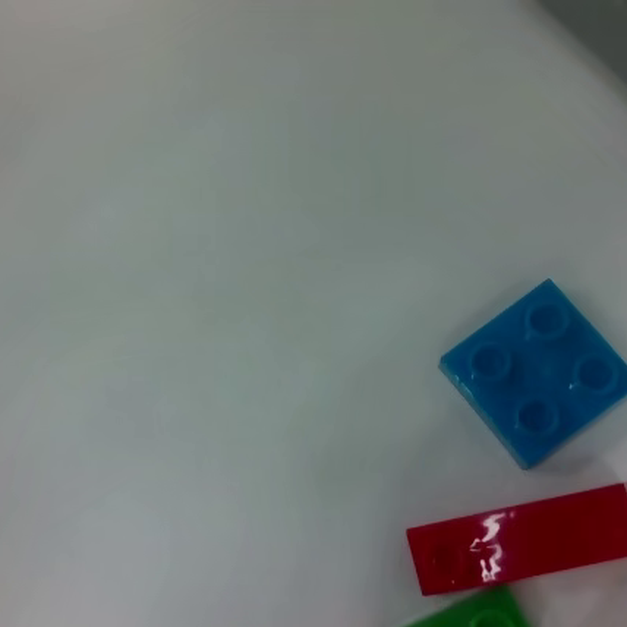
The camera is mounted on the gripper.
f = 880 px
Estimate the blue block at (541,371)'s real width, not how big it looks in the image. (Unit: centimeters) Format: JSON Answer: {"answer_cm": 3.3}
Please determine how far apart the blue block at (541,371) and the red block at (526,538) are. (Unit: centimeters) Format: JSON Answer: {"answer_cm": 3.8}
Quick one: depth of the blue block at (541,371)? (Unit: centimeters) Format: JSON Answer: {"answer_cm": 20.4}
